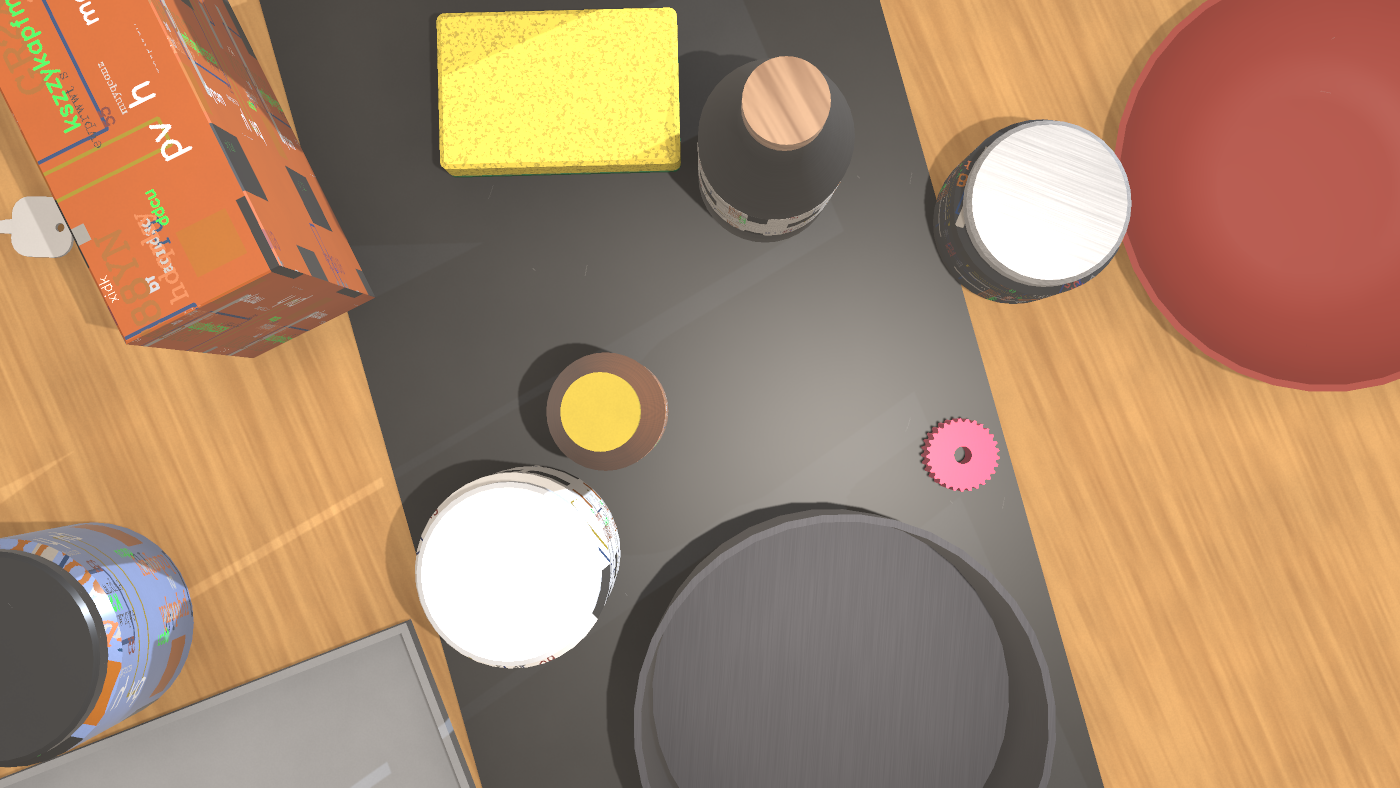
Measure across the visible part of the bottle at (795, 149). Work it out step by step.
Actual size ≈ 5.8 cm
Endpoints: (698, 149), (853, 149)
Size in the image = 853 - 698 = 155 px
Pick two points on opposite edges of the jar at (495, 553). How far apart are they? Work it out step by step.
Actual size ≈ 7.5 cm
Endpoints: (429, 520), (602, 607)
Size in the image = sqrt((602 - 429)^2 + (607 - 520)^2) = 194 px
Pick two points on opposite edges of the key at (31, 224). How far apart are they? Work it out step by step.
Actual size ≈ 2.9 cm
Endpoints: (19, 200), (47, 257)
Size in the image = sqrt((47 - 19)^2 + (257 - 200)^2) = 64 px
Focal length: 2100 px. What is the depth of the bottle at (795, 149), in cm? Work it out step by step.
Distance = focal length * actual size / size in the image = 2100 * 5.8 / 155 = 78.6 cm
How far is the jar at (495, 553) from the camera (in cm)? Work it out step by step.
Distance = focal length * actual size / size in the image = 2100 * 7.5 / 194 = 81.2 cm
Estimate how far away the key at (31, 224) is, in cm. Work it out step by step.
Distance = focal length * actual size / size in the image = 2100 * 2.9 / 64 = 95.2 cm
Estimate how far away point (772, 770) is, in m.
0.936
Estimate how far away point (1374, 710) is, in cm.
94.3
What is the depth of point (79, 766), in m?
0.937
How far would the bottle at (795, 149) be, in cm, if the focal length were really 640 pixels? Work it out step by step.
Distance = focal length * actual size / size in the image = 640 * 5.8 / 155 = 23.9 cm
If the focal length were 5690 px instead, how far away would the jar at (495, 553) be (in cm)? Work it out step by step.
Distance = focal length * actual size / size in the image = 5690 * 7.5 / 194 = 220.0 cm
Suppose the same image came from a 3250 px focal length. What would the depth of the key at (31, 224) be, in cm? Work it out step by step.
Distance = focal length * actual size / size in the image = 3250 * 2.9 / 64 = 147.3 cm
